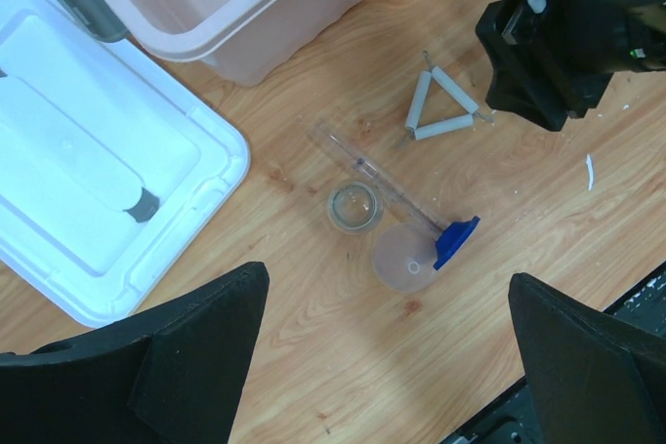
From the fingertips, how far forward (along the gripper axis) is the white lid at pixel <97, 140>? (Unit: millimeters) A rough figure will do. Answer in JSON.
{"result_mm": 218}

